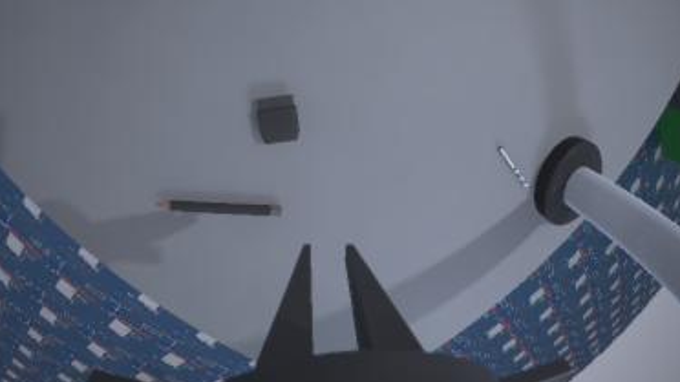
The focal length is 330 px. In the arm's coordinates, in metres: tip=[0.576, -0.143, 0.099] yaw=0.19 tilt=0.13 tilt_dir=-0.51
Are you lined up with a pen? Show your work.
Pen: pixel (223, 209)
Going straight down, the gripper lands at: (304, 162)
Offset right in the image ≈ -0.058 m
Offset up in the image ≈ -0.032 m
Image right, in the arm's axes = (cos(yaw), sin(yaw)) = (cos(0.19), sin(0.19)) = (0.982, 0.189)
Image up, in the arm's axes = (-sin(yaw), cos(yaw)) = (-0.189, 0.982)
Move = offset right × image right + offset up × image up = -0.058 × (0.982, 0.189) + (-0.032) × (-0.189, 0.982) = (-0.051, -0.042) m
Goal = tip + move = (0.576, -0.143) + (-0.051, -0.042) = (0.525, -0.185) m
Length of the move = √((-0.051)² + (-0.042)²) = 0.066 m
Lined up (within 0.02 m)? 0.066 ≥ 0.02, so no
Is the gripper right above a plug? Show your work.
Plug: pixel (278, 119)
Going straight down, the gripper lands at: (304, 162)
Offset right in the image ≈ -0.018 m
Offset up in the image ≈ 0.033 m
Image right, in the arm's axes = (cos(yaw), sin(yaw)) = (cos(0.19), sin(0.19)) = (0.982, 0.189)
Image up, in the arm's axes = (-sin(yaw), cos(yaw)) = (-0.189, 0.982)
Move = offset right × image right + offset up × image up = -0.018 × (0.982, 0.189) + 0.033 × (-0.189, 0.982) = (-0.024, 0.029) m
Goal = tip + move = (0.576, -0.143) + (-0.024, 0.029) = (0.552, -0.114) m
Length of the move = √((-0.024)² + 0.029²) = 0.038 m
Lined up (within 0.02 m)? 0.038 ≥ 0.02, so no
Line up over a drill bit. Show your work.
Drill bit: pixel (512, 165)
Going straight down, the gripper lands at: (304, 162)
Offset right in the image ≈ 0.177 m
Offset up in the image ≈ -0.006 m
Image right, in the arm's axes = (cos(yaw), sin(yaw)) = (cos(0.19), sin(0.19)) = (0.982, 0.189)
Image up, in the arm's axes = (-sin(yaw), cos(yaw)) = (-0.189, 0.982)
Move = offset right × image right + offset up × image up = 0.177 × (0.982, 0.189) + (-0.006) × (-0.189, 0.982) = (0.175, 0.028) m
Goal = tip + move = (0.576, -0.143) + (0.175, 0.028) = (0.751, -0.115) m
Length of the move = √(0.175² + 0.028²) = 0.177 m
Lined up already (within 0.02 m)? 0.177 ≥ 0.02, so no
